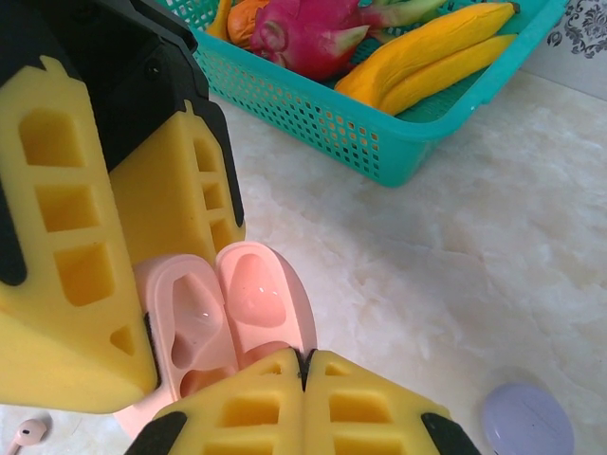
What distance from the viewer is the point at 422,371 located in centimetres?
25.4

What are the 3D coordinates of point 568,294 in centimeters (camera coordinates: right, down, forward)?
(19.8, 4.7, 27.6)

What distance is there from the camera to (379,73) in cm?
33.6

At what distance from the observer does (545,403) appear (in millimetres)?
221

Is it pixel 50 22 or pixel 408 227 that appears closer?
pixel 50 22

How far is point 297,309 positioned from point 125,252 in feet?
0.136

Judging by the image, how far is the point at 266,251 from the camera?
9.5cm

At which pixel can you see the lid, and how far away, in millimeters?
[257,289], 98 millimeters

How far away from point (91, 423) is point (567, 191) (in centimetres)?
41.9

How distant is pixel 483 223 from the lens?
31.5 centimetres

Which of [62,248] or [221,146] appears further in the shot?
[221,146]

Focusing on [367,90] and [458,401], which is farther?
[367,90]

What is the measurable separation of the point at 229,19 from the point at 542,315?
1.400ft

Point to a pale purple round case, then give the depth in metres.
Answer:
[526, 421], 0.216 metres

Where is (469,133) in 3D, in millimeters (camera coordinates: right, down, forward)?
(168, -99, 374)

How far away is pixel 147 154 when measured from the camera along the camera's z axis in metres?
0.106

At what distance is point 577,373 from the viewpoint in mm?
247

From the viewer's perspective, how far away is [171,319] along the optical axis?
8.0cm

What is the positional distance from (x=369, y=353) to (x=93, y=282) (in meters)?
0.227
